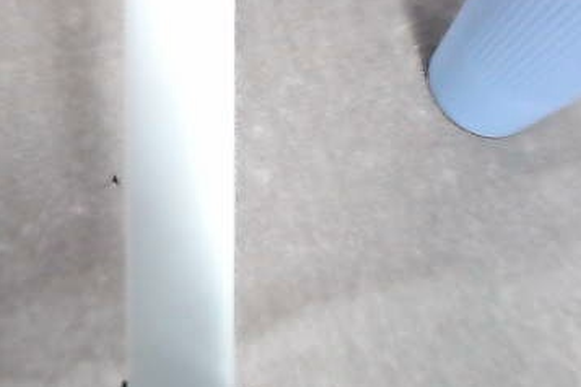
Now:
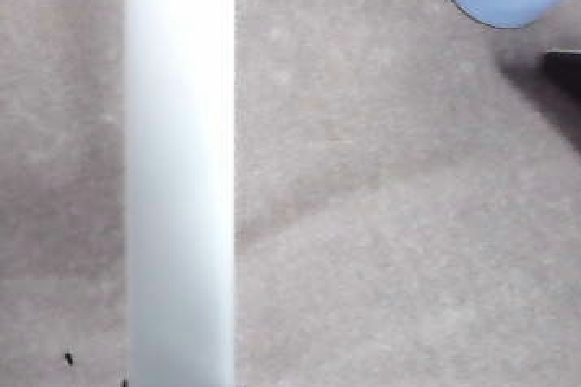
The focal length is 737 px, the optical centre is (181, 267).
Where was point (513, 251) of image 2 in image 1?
[491, 370]
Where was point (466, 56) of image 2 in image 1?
[449, 163]
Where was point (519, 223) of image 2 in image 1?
[498, 341]
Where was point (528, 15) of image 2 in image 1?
[512, 126]
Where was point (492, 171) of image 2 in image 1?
[472, 285]
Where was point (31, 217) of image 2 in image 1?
out of view
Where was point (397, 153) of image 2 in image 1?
[377, 262]
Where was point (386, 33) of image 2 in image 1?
[369, 135]
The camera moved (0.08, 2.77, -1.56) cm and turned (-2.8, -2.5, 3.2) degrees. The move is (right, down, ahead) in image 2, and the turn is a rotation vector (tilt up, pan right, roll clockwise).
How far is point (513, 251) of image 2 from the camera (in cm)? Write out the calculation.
Match in image 1: (491, 370)
Lens distortion: small
With the camera's turn undone = (491, 370) rotated by (2.8, 2.5, -3.2) degrees = (532, 317)
Parallax in y = 317 − 251 = 66 px
Pixels from centre = 317 − 267 = 50 px
Depth = (focal length × move down − pixels from centre × move ahead) / parallax = (737 × 2.77 − 50 × (-1.56)) / 66 = (2041.49 − (-78)) / 66 = 2119.49 / 66 = 32.1 cm
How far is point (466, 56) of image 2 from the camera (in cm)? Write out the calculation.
Match in image 1: (449, 163)
Lens distortion: small
With the camera's turn undone = (449, 163) rotated by (2.8, 2.5, -3.2) degrees = (481, 108)
Parallax in y = 108 − 56 = 52 px
Pixels from centre = 108 − 267 = -159 px
Depth = (focal length × move down − pixels from centre × move ahead) / parallax = (737 × 2.77 − (-159) × (-1.56)) / 52 = (2041.49 − 248.04) / 52 = 1793.45 / 52 = 34.5 cm
